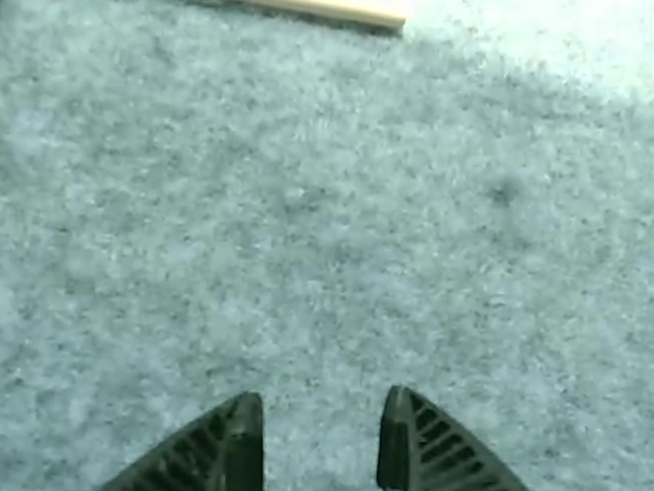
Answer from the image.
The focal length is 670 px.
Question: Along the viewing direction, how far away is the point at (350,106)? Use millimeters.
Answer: 183

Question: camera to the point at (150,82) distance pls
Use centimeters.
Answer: 17.3

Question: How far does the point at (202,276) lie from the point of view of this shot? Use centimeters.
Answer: 16.0

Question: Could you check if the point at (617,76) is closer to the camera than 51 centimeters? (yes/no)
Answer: yes

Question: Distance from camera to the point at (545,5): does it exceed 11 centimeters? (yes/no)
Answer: yes

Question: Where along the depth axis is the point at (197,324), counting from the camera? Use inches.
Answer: 6.1

